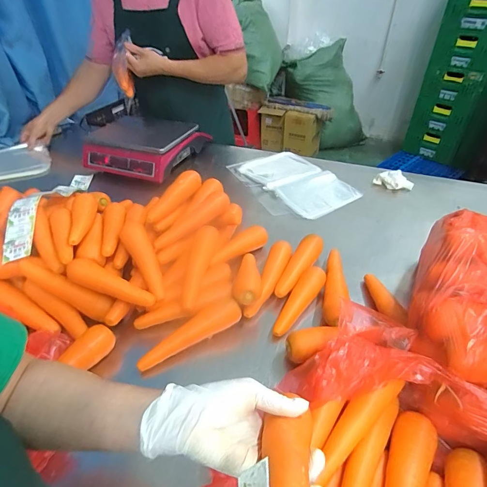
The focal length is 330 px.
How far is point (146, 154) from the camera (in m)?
0.999
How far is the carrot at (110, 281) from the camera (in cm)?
57.4
